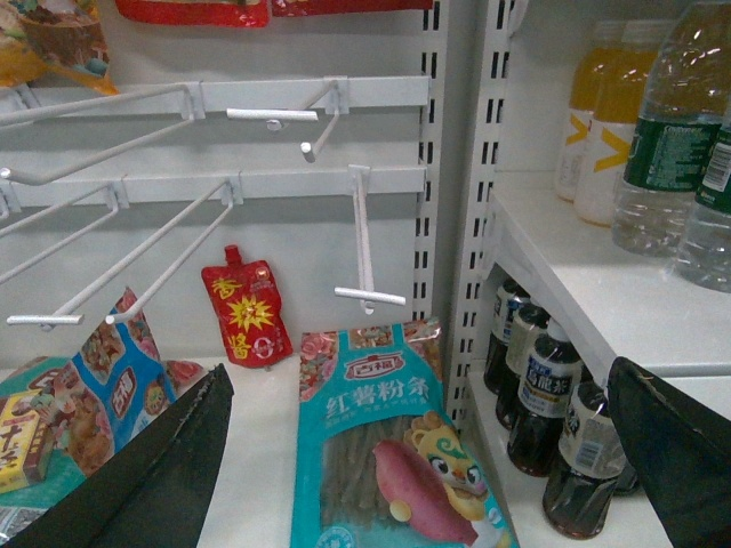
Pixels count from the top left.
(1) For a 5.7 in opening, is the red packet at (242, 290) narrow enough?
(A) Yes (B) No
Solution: A
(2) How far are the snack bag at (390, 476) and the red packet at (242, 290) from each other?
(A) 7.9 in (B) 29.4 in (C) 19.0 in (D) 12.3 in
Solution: D
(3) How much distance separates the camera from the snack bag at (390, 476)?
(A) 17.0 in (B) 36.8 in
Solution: A
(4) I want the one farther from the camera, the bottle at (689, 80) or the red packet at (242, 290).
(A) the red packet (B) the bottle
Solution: A
